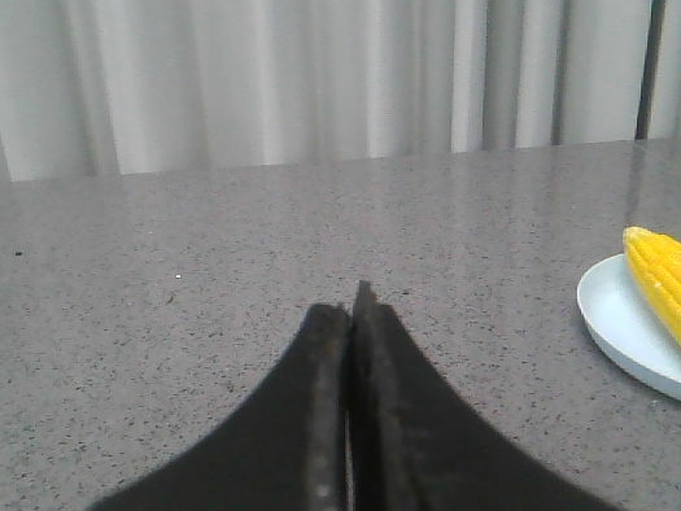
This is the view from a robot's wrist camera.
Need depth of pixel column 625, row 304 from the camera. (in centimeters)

45.6 cm

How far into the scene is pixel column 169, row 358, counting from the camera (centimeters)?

43.0 cm

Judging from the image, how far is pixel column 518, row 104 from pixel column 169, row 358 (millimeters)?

562 mm

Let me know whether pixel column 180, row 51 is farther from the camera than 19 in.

yes

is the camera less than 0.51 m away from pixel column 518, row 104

no

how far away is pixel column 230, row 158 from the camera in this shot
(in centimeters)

79.9 cm

